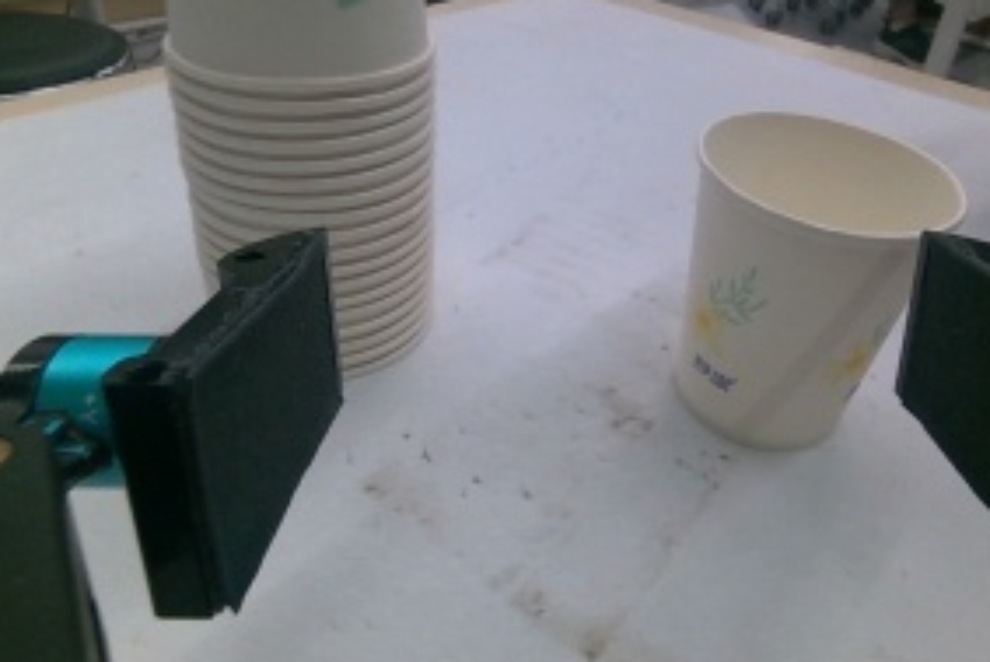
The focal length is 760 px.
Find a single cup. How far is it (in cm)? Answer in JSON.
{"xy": [802, 285], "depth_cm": 19.0}
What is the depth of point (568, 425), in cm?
22.7
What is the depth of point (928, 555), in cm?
20.0
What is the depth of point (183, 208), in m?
0.31
